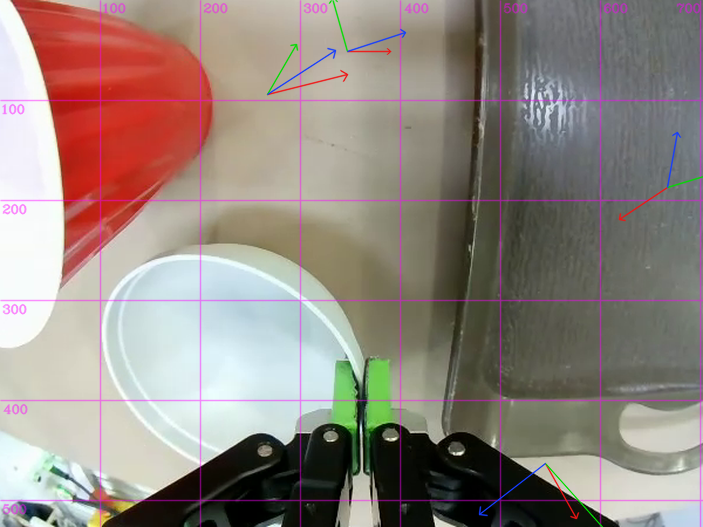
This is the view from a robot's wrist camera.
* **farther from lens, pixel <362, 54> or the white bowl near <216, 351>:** the white bowl near <216, 351>
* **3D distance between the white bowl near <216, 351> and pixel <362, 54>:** 139 millimetres
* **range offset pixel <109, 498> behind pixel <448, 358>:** 367 millimetres
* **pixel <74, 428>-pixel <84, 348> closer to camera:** pixel <84, 348>
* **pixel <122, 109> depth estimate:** 87 millimetres
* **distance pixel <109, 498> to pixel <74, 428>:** 438 millimetres
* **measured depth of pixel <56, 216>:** 64 millimetres
